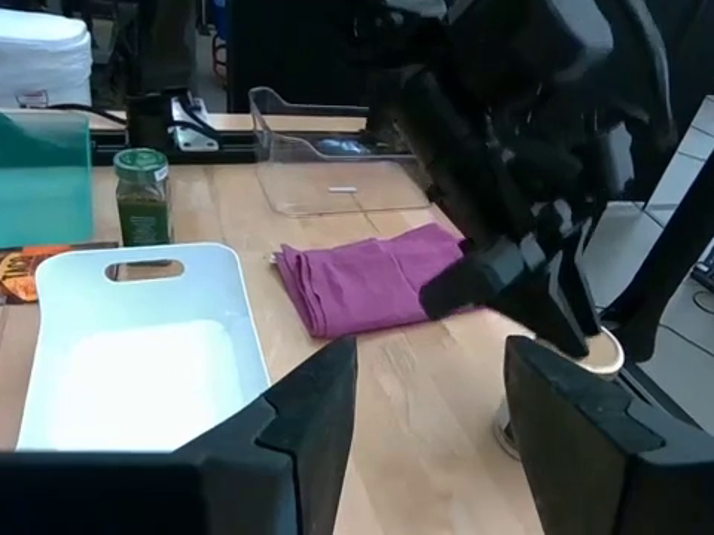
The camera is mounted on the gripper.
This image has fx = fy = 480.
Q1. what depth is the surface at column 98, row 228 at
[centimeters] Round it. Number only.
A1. 52

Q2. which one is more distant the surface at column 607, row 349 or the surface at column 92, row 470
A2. surface at column 607, row 349

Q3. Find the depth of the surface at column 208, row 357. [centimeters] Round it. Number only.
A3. 41

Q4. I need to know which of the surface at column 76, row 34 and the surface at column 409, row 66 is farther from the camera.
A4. surface at column 76, row 34

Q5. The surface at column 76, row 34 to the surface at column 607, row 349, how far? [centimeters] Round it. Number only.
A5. 212

